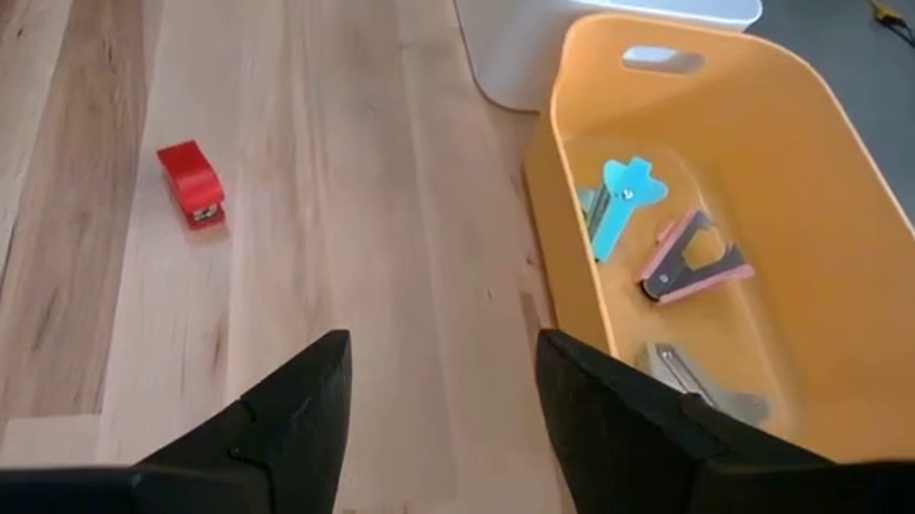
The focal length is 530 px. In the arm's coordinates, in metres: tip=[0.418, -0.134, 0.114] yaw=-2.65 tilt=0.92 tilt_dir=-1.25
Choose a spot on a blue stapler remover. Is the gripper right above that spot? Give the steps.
Blue stapler remover: at (629, 192)
Where the gripper would land: (366, 456)
Gap right in the picture ≈ 0.116 m
Gap up in the picture ≈ 0.117 m
Picture right, in the arm's axes = (cos(yaw), sin(yaw)) = (cos(-2.65), sin(-2.65)) = (-0.882, -0.472)
Picture up, in the arm's axes = (-sin(yaw), cos(yaw)) = (0.472, -0.882)
Move = gap right × picture right + gap up × picture up = 0.116 × (-0.882, -0.472) + 0.117 × (0.472, -0.882) = (-0.047, -0.158) m
Goal = tip + move = (0.418, -0.134) + (-0.047, -0.158) = (0.371, -0.292) m
Length of the move = √((-0.047)² + (-0.158)²) = 0.165 m
Lined up (within 0.02 m)? 0.165 ≥ 0.02, so no
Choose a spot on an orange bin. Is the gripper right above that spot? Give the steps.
Orange bin: at (724, 110)
Where the gripper would land: (366, 456)
Gap right in the picture ≈ 0.183 m
Gap up in the picture ≈ 0.177 m
Picture right, in the arm's axes = (cos(yaw), sin(yaw)) = (cos(-2.65), sin(-2.65)) = (-0.882, -0.472)
Picture up, in the arm's axes = (-sin(yaw), cos(yaw)) = (0.472, -0.882)
Move = gap right × picture right + gap up × picture up = 0.183 × (-0.882, -0.472) + 0.177 × (0.472, -0.882) = (-0.078, -0.242) m
Goal = tip + move = (0.418, -0.134) + (-0.078, -0.242) = (0.340, -0.376) m
Length of the move = √((-0.078)² + (-0.242)²) = 0.254 m
Lined up (within 0.02 m)? 0.254 ≥ 0.02, so no
